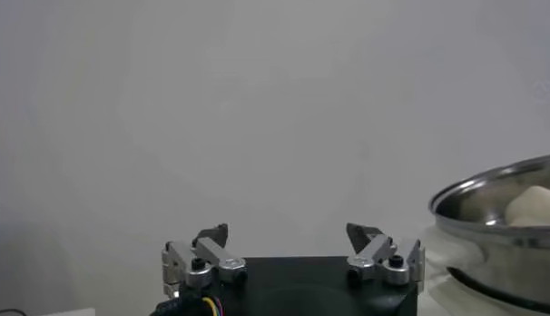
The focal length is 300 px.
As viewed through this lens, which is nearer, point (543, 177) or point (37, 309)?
point (543, 177)

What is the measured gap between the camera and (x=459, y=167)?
0.645 metres

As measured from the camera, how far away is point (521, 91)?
64.4cm

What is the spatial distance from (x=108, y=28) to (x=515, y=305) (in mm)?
810

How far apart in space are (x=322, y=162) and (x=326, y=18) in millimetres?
308

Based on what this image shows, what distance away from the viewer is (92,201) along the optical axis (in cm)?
65.4

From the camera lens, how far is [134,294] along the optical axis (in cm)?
65.2

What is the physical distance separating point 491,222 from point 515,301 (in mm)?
183

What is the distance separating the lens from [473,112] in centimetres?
64.4

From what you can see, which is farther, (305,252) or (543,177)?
(305,252)

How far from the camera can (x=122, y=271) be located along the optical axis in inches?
25.69

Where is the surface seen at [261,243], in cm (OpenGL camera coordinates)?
(-2.9, -18.6, -64.7)

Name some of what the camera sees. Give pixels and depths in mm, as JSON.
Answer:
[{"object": "steamer", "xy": [501, 227], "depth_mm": 254}]

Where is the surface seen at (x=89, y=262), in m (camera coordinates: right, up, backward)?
(-0.415, -0.234, -0.654)

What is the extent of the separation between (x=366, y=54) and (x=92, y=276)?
0.777 metres

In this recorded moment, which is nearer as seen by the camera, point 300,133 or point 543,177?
point 543,177

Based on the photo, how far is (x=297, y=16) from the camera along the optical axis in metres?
0.646

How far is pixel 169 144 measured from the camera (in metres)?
0.651
